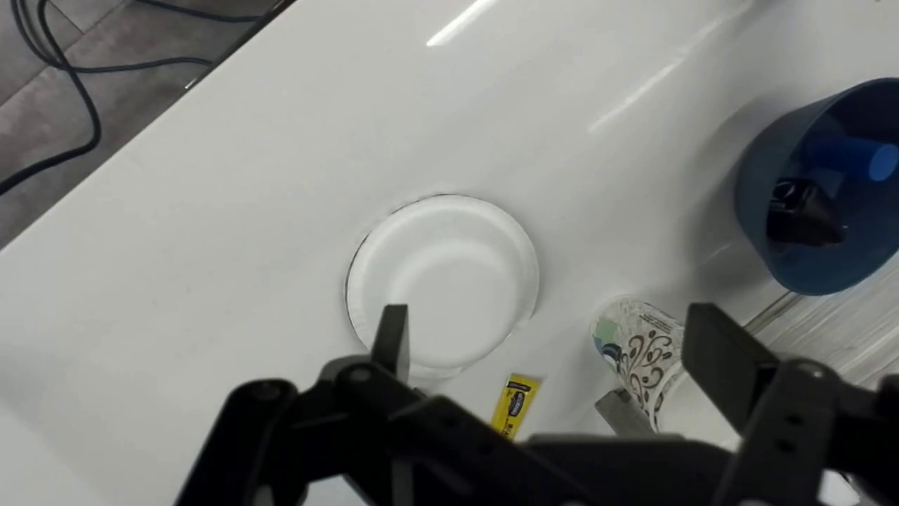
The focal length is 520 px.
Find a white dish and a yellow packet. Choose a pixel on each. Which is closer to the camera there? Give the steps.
White dish: at (456, 281), depth ≈ 36.6 cm
Yellow packet: at (514, 403), depth ≈ 46.6 cm
Compare the depths: 36.6 < 46.6
Closer to the camera: white dish
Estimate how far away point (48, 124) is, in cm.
105.3
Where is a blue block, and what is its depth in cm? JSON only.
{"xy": [854, 159], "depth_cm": 42.0}
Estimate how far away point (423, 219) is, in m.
0.369
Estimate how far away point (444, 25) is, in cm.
33.9
